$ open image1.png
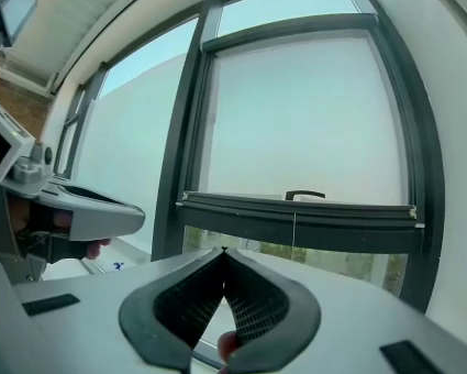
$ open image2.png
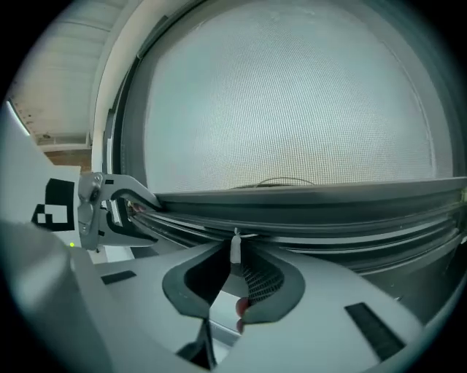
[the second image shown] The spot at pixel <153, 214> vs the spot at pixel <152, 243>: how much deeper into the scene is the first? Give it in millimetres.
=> Approx. 29mm
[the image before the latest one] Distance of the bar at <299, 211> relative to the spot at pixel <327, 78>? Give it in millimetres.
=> Approx. 521mm
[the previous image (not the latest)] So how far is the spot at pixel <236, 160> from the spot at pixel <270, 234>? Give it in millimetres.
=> Approx. 310mm
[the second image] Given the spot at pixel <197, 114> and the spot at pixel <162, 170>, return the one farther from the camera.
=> The spot at pixel <162, 170>
